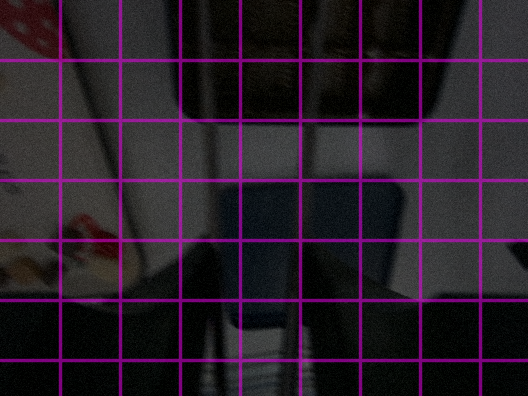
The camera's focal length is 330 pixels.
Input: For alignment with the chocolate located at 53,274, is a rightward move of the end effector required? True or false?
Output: False.
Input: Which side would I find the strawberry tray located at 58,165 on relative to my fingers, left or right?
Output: Left.
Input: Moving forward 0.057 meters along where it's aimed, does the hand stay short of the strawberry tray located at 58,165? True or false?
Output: True.
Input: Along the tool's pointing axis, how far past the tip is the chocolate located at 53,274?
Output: 0.068 meters.
